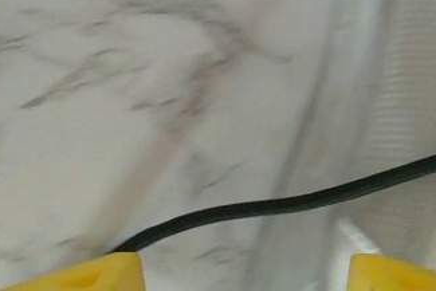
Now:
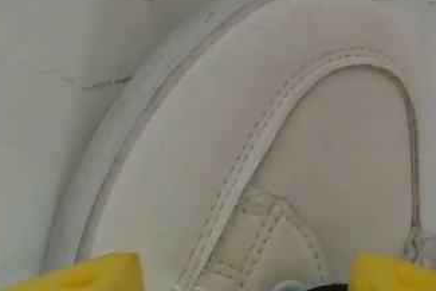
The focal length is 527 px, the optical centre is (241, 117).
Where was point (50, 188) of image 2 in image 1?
out of view
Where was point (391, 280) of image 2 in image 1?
on the gripper
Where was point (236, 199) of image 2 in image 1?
out of view
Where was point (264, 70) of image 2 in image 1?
out of view
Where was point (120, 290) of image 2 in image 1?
on the gripper
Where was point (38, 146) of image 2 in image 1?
out of view
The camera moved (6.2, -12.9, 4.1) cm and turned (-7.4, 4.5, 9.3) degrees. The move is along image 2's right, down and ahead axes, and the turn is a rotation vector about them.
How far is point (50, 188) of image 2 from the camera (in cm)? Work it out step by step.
Match in image 1: out of view, so can't triangulate
Estimated depth ≈ 12.9 cm
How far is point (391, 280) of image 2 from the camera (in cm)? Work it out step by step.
Match in image 1: it moves with the camera, so can't triangulate
Estimated depth ≈ 7.9 cm
